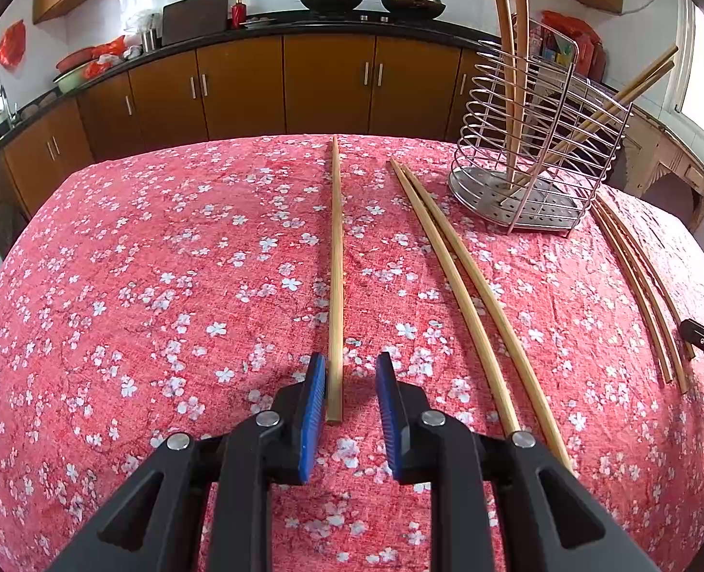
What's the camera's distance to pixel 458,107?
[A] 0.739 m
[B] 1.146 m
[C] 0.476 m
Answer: [B] 1.146 m
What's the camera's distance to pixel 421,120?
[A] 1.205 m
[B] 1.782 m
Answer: [A] 1.205 m
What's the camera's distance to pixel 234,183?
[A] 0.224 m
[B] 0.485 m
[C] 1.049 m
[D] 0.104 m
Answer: [A] 0.224 m
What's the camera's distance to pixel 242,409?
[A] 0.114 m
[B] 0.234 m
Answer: [A] 0.114 m
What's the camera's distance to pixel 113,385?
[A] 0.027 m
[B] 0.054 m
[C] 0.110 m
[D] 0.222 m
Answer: [C] 0.110 m
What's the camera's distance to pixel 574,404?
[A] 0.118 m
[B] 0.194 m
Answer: [A] 0.118 m
